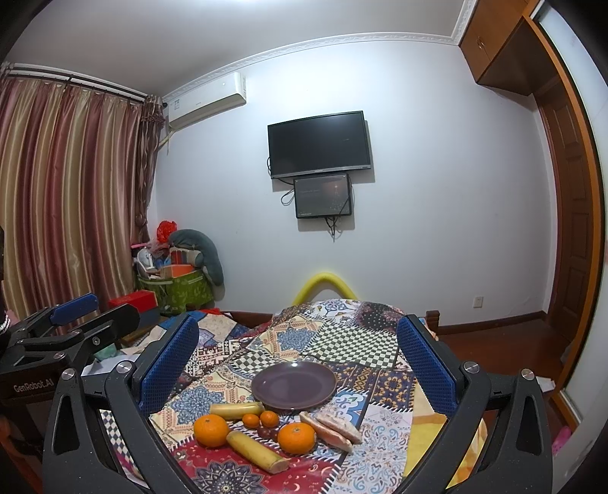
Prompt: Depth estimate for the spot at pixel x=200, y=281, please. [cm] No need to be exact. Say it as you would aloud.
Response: One hundred eighty-two centimetres

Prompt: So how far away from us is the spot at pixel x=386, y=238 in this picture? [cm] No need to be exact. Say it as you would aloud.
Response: One hundred fifty-five centimetres

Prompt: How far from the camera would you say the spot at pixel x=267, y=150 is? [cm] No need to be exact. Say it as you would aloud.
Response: One hundred sixty-nine centimetres

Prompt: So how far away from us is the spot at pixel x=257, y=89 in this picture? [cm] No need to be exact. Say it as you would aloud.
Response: One hundred sixty-three centimetres

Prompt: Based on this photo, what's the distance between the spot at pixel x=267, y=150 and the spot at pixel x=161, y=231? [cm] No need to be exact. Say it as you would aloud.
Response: One hundred twenty-eight centimetres

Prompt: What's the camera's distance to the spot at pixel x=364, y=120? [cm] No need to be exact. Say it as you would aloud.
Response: One hundred thirty-nine centimetres

